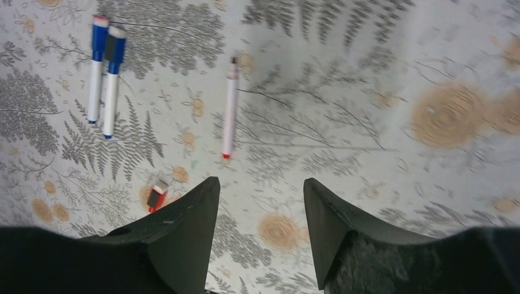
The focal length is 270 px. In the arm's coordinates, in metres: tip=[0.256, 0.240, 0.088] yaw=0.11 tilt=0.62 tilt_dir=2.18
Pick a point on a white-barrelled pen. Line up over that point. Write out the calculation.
White-barrelled pen: pixel (232, 103)
Spot straight below the gripper: (294, 140)
Gap right in the picture ≈ -0.053 m
Gap up in the picture ≈ 0.029 m
Picture right, in the arm's axes = (cos(yaw), sin(yaw)) = (cos(0.11), sin(0.11)) = (0.994, 0.110)
Picture up, in the arm's axes = (-sin(yaw), cos(yaw)) = (-0.110, 0.994)
Move = gap right × picture right + gap up × picture up = -0.053 × (0.994, 0.110) + 0.029 × (-0.110, 0.994) = (-0.056, 0.023) m
Goal = tip + move = (0.256, 0.240) + (-0.056, 0.023) = (0.200, 0.263) m
Distance to move = √((-0.056)² + 0.023²) = 0.061 m
Lined up to begin with (within 0.02 m)? 0.061 ≥ 0.02, so no
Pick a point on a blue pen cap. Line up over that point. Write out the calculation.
Blue pen cap: pixel (100, 22)
Spot straight below the gripper: (294, 140)
Gap right in the picture ≈ -0.172 m
Gap up in the picture ≈ 0.097 m
Picture right, in the arm's axes = (cos(yaw), sin(yaw)) = (cos(0.11), sin(0.11)) = (0.994, 0.110)
Picture up, in the arm's axes = (-sin(yaw), cos(yaw)) = (-0.110, 0.994)
Move = gap right × picture right + gap up × picture up = -0.172 × (0.994, 0.110) + 0.097 × (-0.110, 0.994) = (-0.182, 0.077) m
Goal = tip + move = (0.256, 0.240) + (-0.182, 0.077) = (0.074, 0.317) m
Distance to move = √((-0.182)² + 0.077²) = 0.198 m
Lined up to begin with (within 0.02 m)? 0.198 ≥ 0.02, so no
